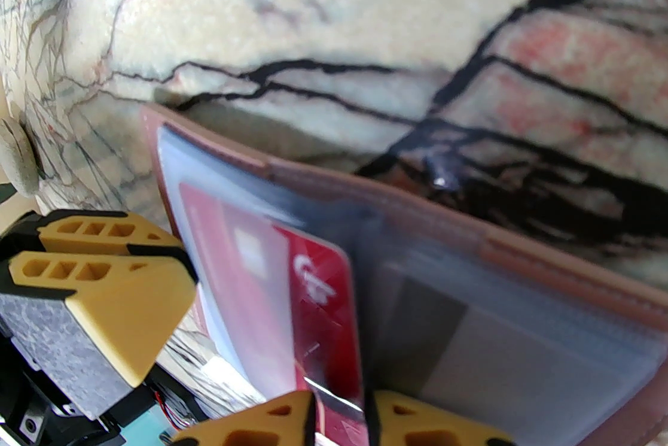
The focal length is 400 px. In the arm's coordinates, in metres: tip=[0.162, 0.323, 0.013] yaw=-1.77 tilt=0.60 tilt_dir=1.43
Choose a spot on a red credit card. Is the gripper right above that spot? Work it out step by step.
Red credit card: at (323, 297)
Going straight down, the gripper lands at: (355, 374)
Error right in the picture ≈ -0.007 m
Error up in the picture ≈ 0.026 m
Picture right, in the arm's axes = (cos(yaw), sin(yaw)) = (cos(-1.77), sin(-1.77)) = (-0.198, -0.980)
Picture up, in the arm's axes = (-sin(yaw), cos(yaw)) = (0.980, -0.198)
Move = error right * picture right + error up * picture up = -0.007 * (-0.198, -0.980) + 0.026 * (0.980, -0.198) = (0.027, 0.002) m
Target = tip + move = (0.162, 0.323) + (0.027, 0.002) = (0.189, 0.325) m
Distance to move = sqrt(0.027^2 + 0.002^2) = 0.027 m
Lined up (within 0.02 m)? 0.027 >= 0.02, so no
